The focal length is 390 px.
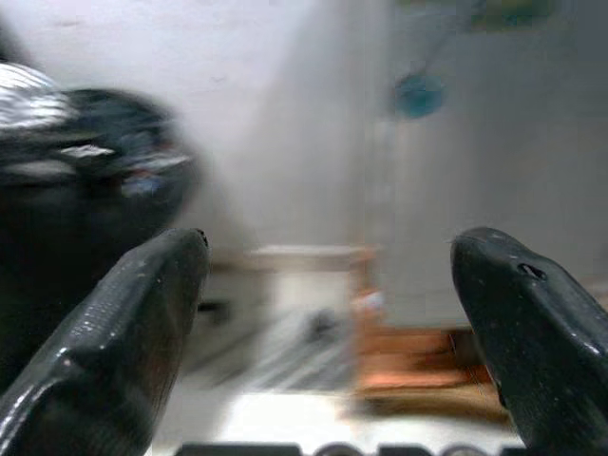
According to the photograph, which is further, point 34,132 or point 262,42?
point 262,42

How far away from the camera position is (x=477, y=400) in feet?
2.798

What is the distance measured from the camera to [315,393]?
3.006 ft

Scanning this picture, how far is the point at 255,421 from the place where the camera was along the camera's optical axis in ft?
2.844

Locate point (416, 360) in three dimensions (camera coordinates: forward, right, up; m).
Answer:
(0.909, 0.257, -0.313)

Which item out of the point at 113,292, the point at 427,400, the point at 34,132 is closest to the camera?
the point at 113,292

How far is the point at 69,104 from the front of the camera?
0.821 m

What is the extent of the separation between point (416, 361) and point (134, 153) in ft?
2.687

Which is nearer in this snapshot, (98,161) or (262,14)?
(98,161)

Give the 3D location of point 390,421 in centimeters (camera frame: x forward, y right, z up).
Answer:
(85.9, 18.6, -43.3)

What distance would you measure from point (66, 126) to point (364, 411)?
88.0 cm

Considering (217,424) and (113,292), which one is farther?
(217,424)

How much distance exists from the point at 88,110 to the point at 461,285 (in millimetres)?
948

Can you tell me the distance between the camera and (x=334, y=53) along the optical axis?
3.121 ft

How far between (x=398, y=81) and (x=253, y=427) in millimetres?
768

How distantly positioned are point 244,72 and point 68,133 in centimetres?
44.7

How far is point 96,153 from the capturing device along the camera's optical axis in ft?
2.410

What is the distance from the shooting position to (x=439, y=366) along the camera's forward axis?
896mm

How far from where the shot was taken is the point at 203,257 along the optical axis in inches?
3.98

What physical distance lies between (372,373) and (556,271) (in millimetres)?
889

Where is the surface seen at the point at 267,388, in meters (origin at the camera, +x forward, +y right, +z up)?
(0.932, -0.099, -0.388)

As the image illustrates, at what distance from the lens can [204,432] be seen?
2.785ft

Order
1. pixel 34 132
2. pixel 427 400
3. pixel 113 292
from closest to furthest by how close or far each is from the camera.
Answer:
pixel 113 292 → pixel 34 132 → pixel 427 400
